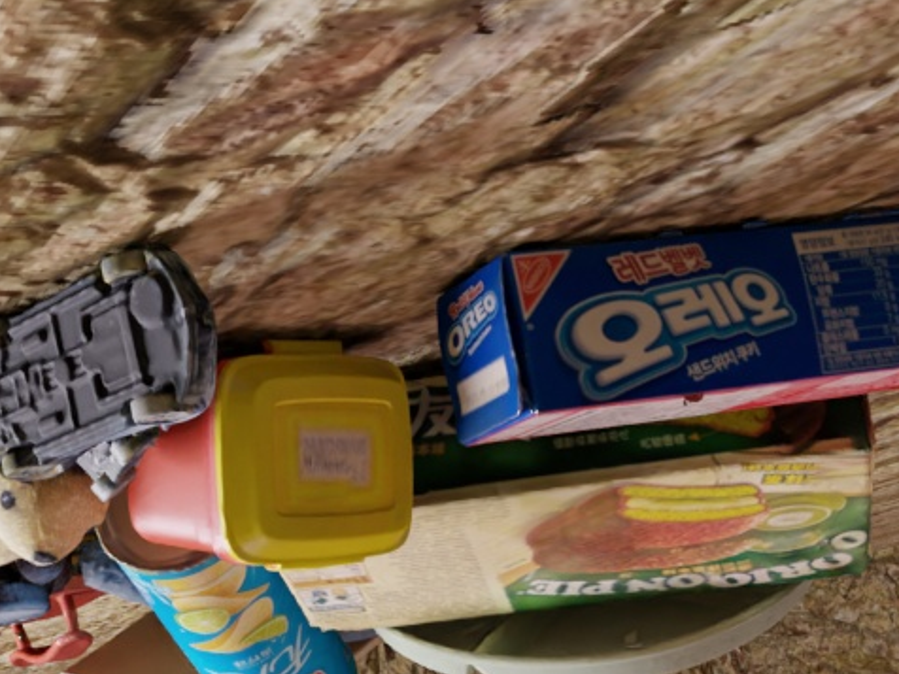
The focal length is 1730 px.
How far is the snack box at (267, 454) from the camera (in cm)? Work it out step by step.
Endpoints: (124, 489), (413, 489)
Physical size ≈ 10.6 cm
Size in pixels = 413 - 124 = 289 px
Depth = focal length × physical size / size in pixels = 1730 × 10.6 / 289 = 63.5 cm
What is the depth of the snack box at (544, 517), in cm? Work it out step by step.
Endpoints: (284, 573), (871, 498)
Physical size ≈ 24.4 cm
Size in pixels = √((871 - 284)² + (573 - 498)²) = 592 px
Depth = focal length × physical size / size in pixels = 1730 × 24.4 / 592 = 71.3 cm
